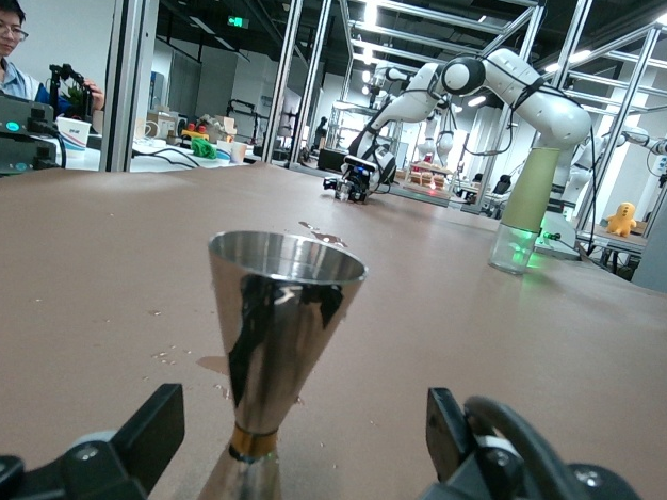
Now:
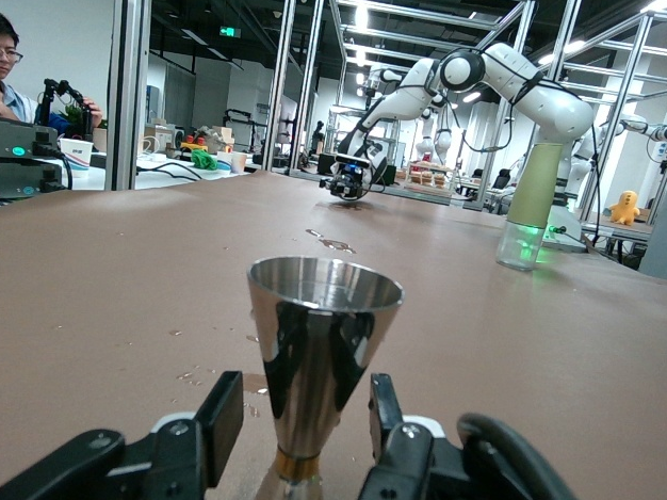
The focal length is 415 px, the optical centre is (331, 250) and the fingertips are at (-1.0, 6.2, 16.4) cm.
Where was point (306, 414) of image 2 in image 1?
[265, 389]
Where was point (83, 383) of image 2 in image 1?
[55, 356]
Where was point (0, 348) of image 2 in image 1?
out of view
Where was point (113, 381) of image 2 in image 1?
[86, 355]
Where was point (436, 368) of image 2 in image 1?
[416, 362]
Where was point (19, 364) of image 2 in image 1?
out of view
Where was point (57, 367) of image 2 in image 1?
[30, 339]
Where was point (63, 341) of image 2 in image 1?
[40, 314]
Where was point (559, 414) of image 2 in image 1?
[535, 413]
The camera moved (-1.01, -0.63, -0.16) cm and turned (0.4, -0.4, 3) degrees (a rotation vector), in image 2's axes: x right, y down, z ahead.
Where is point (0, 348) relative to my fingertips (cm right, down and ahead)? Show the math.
In image 1: out of view, so can't triangulate
Estimated depth: about 26.0 cm
Right of the camera: about -21.0 cm
Down from the camera: about 6.2 cm
Offset = (right, down, depth) - fingertips = (-21.0, 6.2, 26.0) - (-1.0, 6.2, 16.4) = (-20.0, 0.0, 9.6) cm
Would the fingertips close on that exact spot? no
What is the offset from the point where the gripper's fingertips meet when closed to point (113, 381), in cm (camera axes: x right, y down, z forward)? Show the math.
In image 1: (86, 355)
Lens distortion: small
With the camera's turn undone = (86, 355) rotated by (-0.4, 0.4, -3) degrees = (95, 370)
Parallax in x = 95 - 113 = -18 px
Pixels from centre = 95 - 331 = -236 px
Depth = (focal length * move right - pixels from centre * move ahead) / parallax = (415 * (-1.01) - (-236) * (-0.16)) / (-18) = (-419.15 - 37.76) / (-18) = -456.91 / (-18) = 25.4 cm
Right of the camera: about -13.5 cm
Down from the camera: about 8.1 cm
Offset = (right, down, depth) - fingertips = (-13.5, 8.1, 25.4) - (-1.0, 6.2, 16.4) = (-12.5, 1.9, 9.0) cm
Would the fingertips close on that exact spot? no
